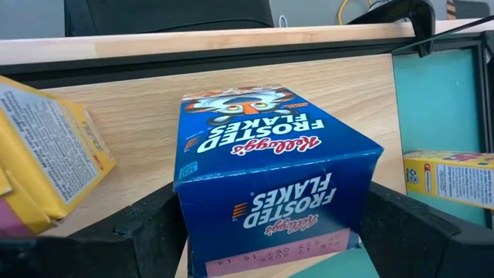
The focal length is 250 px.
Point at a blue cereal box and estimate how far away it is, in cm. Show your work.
Position in the image: (262, 170)
Opposite edges: (175, 190), (378, 159)
Apparent span = sqrt((378 - 175)^2 + (190 - 159)^2) = 205 px
Actual span ≈ 6.7 cm
Distance from the camera = focal length * actual span / apparent span = 250 * 6.7 / 205 = 8.2 cm
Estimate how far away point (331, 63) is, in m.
0.26
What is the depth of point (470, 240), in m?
0.06
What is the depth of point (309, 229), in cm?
9.5
